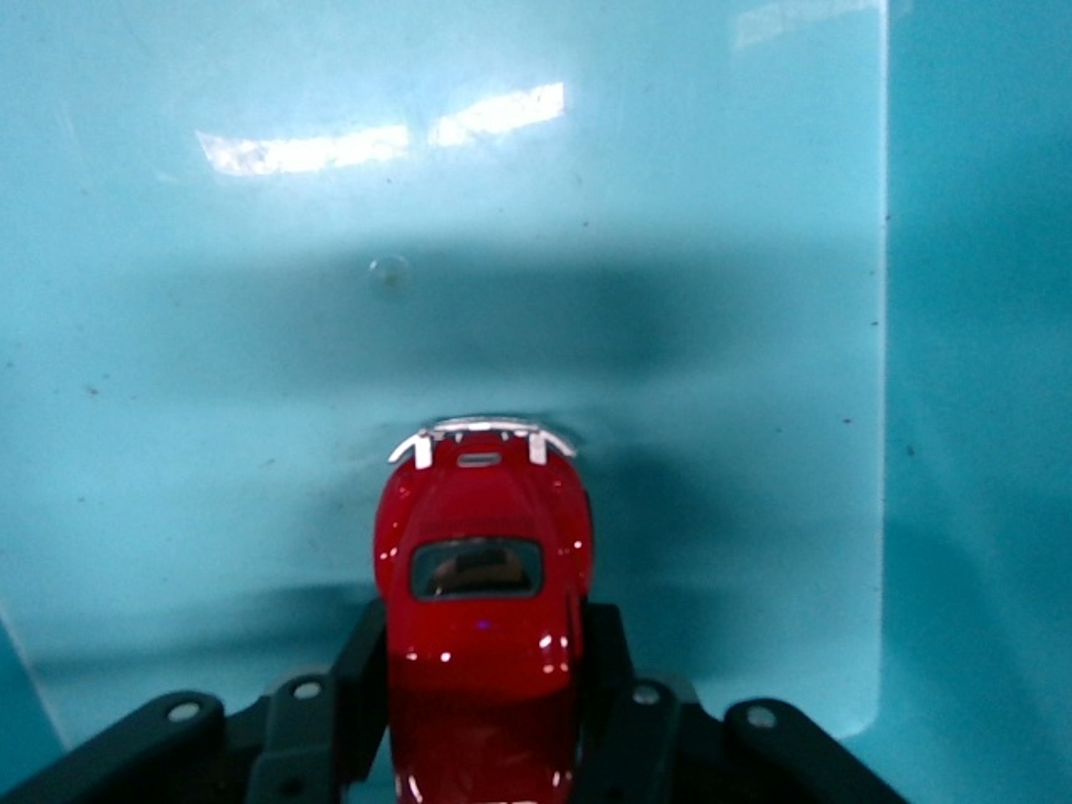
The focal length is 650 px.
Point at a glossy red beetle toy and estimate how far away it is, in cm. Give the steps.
Pixel: (481, 545)
Edge pixels: (387, 610), (580, 610)
Apparent span = 580 - 387 = 193 px
Physical span ≈ 3.7 cm
Depth = focal length · physical span / apparent span = 650 · 3.7 / 193 = 12.5 cm
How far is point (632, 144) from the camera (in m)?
0.14
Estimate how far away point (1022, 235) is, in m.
0.12
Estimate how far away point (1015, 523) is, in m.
0.13
